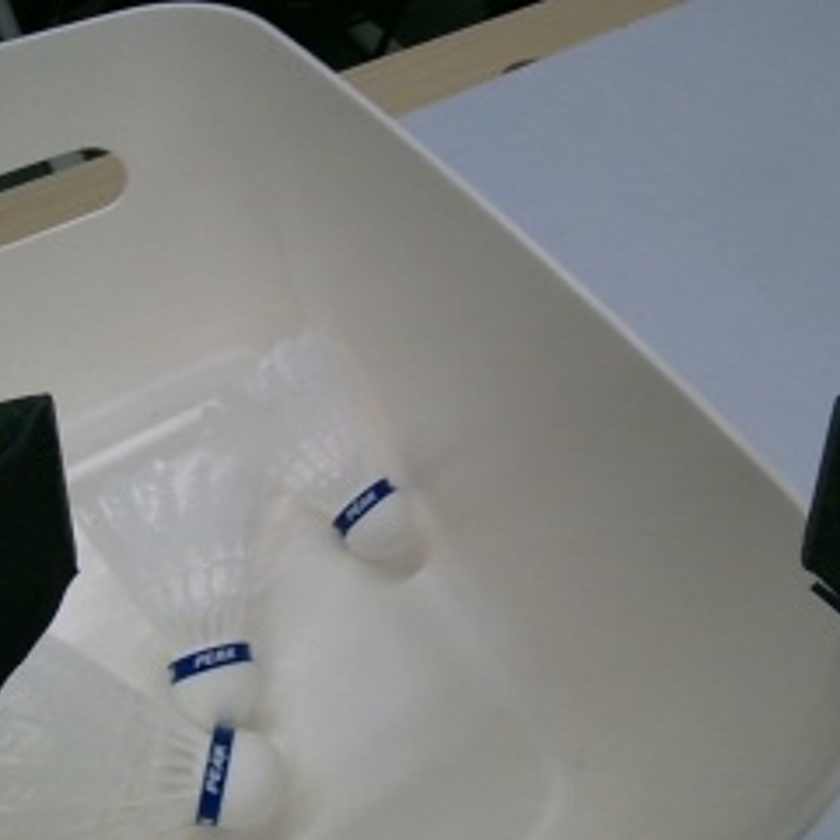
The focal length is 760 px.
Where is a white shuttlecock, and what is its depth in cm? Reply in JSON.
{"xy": [327, 463], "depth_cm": 28.8}
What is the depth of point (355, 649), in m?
0.258
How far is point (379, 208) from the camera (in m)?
0.208
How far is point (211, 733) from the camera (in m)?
0.243
